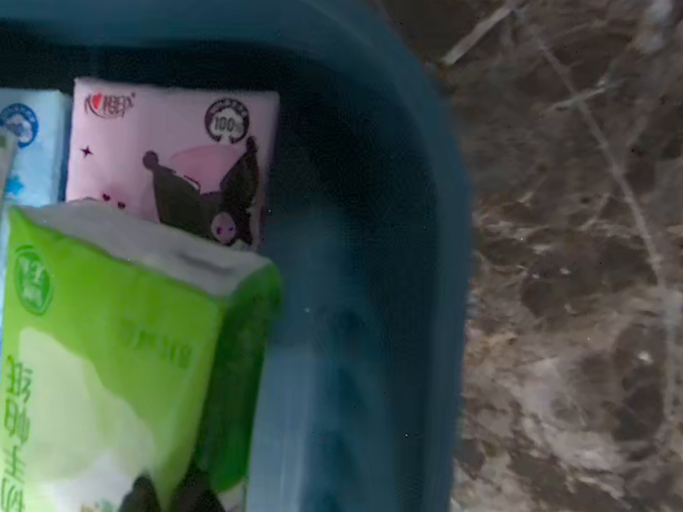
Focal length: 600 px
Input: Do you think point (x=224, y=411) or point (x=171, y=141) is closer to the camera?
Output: Point (x=224, y=411) is closer to the camera.
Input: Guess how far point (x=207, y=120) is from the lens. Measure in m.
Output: Somewhere near 0.139 meters.
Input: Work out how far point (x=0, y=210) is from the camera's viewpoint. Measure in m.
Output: It's roughly 0.131 meters from the lens.
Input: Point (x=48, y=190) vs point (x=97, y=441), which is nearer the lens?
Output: Point (x=97, y=441), it seems.
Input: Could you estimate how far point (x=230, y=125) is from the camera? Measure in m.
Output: The camera is 0.139 meters from point (x=230, y=125).
